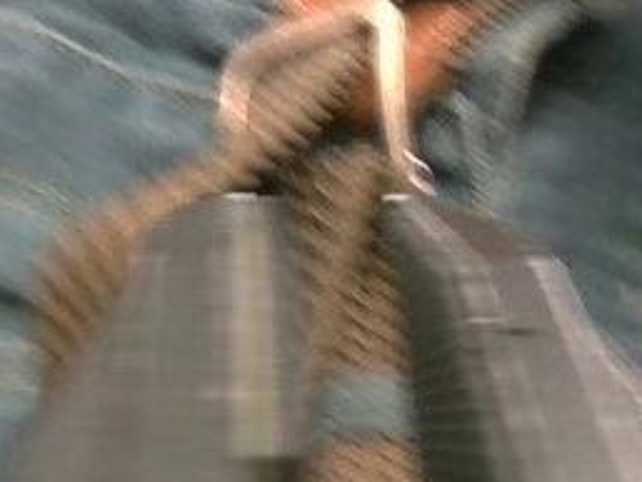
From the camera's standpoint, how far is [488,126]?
260 mm

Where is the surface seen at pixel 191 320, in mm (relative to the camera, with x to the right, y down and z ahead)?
(-10, 6, 72)

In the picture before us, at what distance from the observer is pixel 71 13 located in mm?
273

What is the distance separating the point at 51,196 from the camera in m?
0.231

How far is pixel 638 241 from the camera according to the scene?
0.275 metres

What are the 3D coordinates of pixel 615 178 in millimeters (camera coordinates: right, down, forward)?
(82, -18, 282)

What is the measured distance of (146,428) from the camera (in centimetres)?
6.4

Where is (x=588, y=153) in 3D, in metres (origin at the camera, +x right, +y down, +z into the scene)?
(0.075, -0.025, 0.282)

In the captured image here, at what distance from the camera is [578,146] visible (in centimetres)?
28.2

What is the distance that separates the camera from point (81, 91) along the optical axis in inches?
9.97

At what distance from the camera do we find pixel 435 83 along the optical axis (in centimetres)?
24.4

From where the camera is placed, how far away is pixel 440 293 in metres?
0.078
